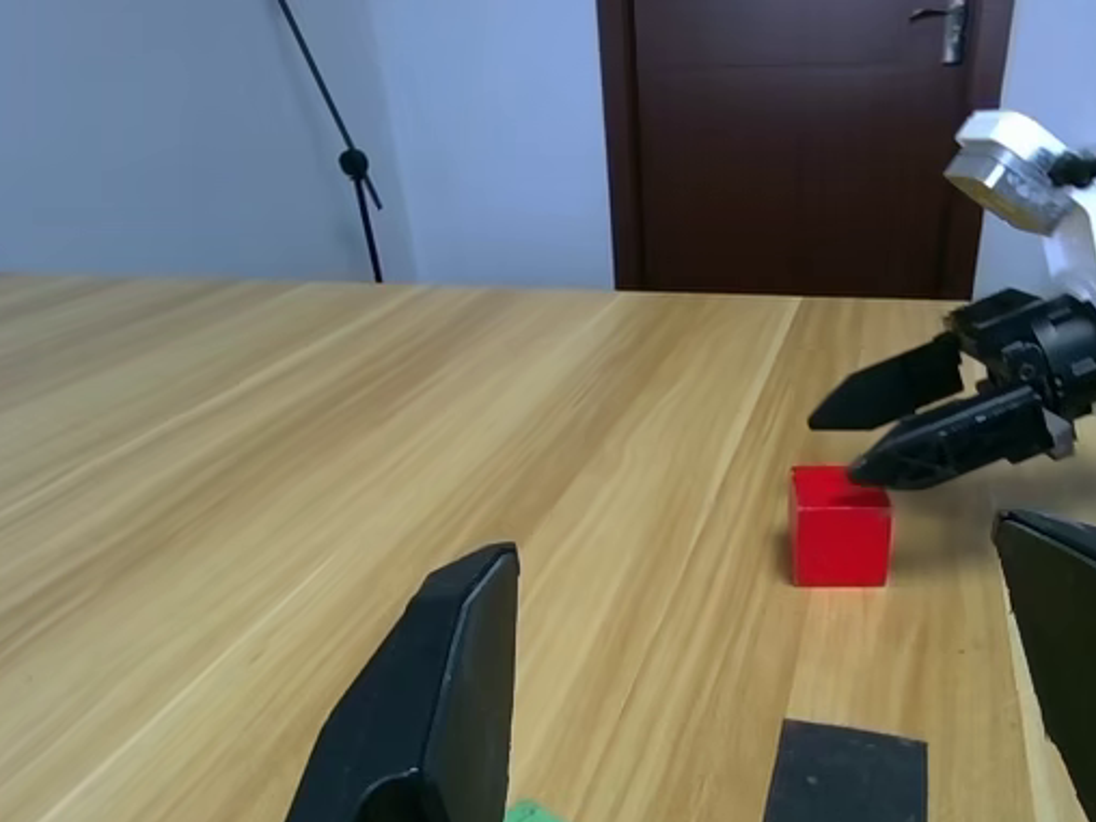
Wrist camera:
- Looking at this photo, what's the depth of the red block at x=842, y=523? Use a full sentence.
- From the lens, the red block at x=842, y=523 is about 13.9 in away.
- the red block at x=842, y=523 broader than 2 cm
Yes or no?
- yes
